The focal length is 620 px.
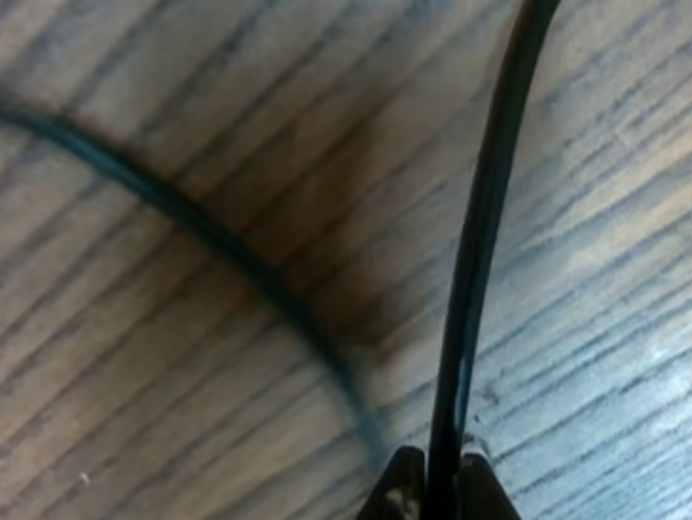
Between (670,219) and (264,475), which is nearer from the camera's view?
(670,219)

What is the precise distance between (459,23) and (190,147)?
49 millimetres

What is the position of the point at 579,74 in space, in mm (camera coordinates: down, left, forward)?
(-31, -39, 99)

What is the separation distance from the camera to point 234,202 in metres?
0.110

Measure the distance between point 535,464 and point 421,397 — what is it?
0.029m

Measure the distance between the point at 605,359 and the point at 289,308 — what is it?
61mm

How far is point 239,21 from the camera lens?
0.102m

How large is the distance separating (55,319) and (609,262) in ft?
0.330

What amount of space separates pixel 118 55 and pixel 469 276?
2.66 inches

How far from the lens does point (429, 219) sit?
10.9cm

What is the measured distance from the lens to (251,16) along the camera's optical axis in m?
0.101

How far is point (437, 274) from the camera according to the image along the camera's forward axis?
11.2 cm

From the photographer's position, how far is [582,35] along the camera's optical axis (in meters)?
0.098

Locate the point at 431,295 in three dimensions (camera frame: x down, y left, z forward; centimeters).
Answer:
(0.6, -1.6, 11.3)

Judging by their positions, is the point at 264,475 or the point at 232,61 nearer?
the point at 232,61

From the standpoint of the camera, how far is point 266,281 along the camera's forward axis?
0.374ft

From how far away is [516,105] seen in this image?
0.101 m

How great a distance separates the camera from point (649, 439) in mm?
119

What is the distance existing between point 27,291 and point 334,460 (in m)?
0.063

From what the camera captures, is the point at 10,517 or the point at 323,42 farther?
the point at 10,517

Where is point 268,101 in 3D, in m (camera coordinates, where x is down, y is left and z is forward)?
(-0.026, 0.012, 0.105)
